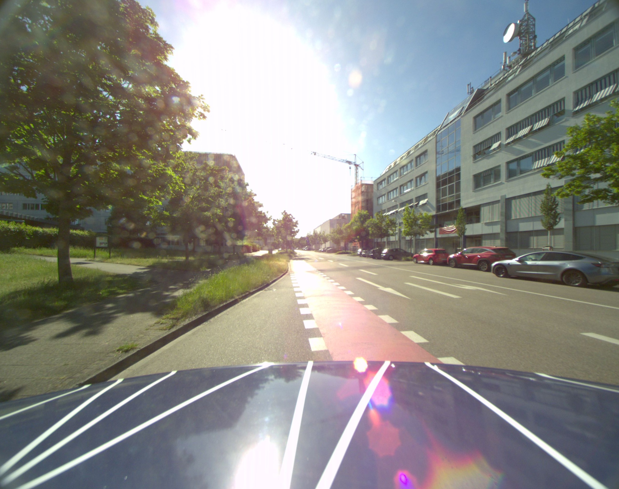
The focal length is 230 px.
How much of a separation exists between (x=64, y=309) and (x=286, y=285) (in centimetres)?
685

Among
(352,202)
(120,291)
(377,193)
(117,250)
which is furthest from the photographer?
(352,202)

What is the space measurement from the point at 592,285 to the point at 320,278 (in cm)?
1067

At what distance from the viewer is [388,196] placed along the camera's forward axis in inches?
1978

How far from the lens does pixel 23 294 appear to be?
632 cm

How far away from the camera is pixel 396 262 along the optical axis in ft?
80.9

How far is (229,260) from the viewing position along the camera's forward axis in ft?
76.4

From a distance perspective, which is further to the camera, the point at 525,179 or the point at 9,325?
the point at 525,179

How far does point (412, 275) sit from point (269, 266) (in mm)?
8854

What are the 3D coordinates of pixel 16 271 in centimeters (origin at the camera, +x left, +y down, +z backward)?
(1312, 120, -1024)

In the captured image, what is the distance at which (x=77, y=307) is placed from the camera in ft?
18.3

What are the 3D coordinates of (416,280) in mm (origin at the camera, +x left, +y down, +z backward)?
(-5363, 1802, -11284)

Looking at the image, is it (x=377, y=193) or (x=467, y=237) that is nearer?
(x=467, y=237)

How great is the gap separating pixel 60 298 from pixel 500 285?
50.1 feet

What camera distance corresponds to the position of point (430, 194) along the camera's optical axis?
117 feet

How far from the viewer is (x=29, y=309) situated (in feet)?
16.8

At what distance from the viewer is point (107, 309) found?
18.4 ft

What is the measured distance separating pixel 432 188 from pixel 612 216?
20.6m

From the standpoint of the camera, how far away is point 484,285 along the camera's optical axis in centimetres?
958

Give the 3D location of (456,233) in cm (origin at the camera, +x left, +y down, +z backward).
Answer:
(-1967, -142, -3040)

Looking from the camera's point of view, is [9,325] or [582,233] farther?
[582,233]

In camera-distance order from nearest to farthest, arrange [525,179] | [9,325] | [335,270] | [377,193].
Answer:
[9,325] → [335,270] → [525,179] → [377,193]

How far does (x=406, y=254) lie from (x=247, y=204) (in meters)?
19.8
